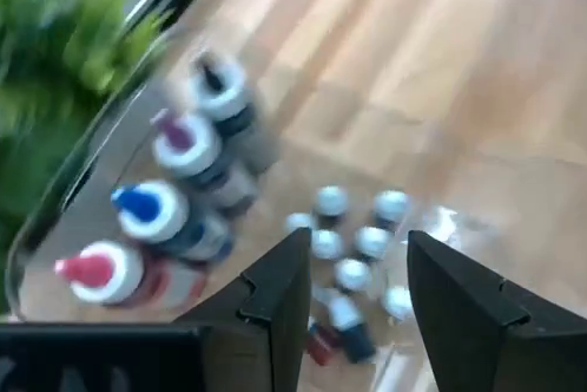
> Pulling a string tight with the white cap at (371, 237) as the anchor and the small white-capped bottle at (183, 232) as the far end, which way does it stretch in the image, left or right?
left
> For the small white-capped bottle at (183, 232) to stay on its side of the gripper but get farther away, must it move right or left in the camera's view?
left
